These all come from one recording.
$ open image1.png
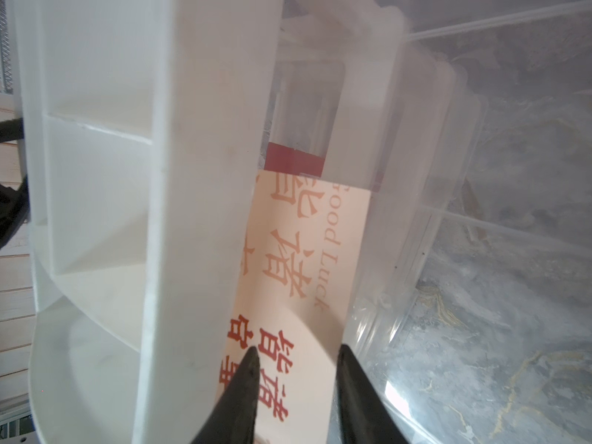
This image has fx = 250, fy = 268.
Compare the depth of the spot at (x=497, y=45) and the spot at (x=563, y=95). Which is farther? the spot at (x=497, y=45)
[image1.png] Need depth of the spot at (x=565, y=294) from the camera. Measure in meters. 0.163 m
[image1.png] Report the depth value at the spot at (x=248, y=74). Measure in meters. 0.066 m
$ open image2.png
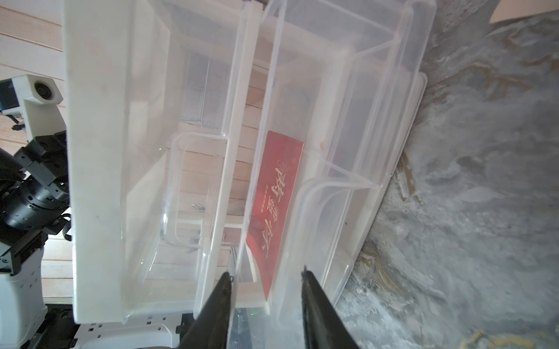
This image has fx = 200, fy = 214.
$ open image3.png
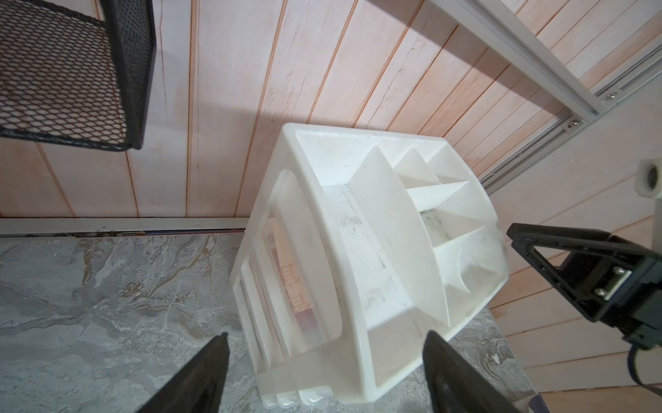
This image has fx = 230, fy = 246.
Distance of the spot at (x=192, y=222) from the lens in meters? 0.376 m
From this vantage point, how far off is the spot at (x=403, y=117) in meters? 0.371 m
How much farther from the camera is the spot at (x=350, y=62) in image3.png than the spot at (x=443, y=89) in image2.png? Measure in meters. 0.139 m
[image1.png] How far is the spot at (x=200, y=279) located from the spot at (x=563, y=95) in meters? 0.241 m
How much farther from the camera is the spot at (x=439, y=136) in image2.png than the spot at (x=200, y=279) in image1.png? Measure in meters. 0.061 m
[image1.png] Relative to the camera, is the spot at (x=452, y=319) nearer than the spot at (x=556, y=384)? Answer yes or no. no
